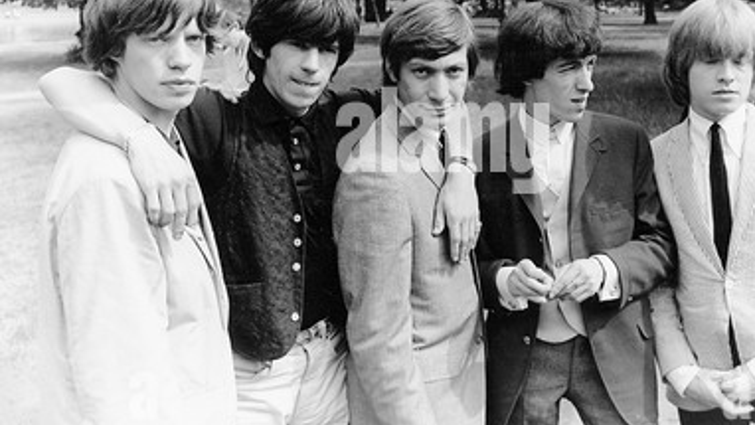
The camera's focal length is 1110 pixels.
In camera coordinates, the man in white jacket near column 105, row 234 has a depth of 192.2 cm.
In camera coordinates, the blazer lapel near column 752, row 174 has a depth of 237.2 cm.
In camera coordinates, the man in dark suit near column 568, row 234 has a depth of 238.1 cm.
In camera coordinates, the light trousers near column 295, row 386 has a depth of 228.0 cm.
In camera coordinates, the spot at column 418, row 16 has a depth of 231.1 cm.
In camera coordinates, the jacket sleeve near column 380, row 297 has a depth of 219.5 cm.
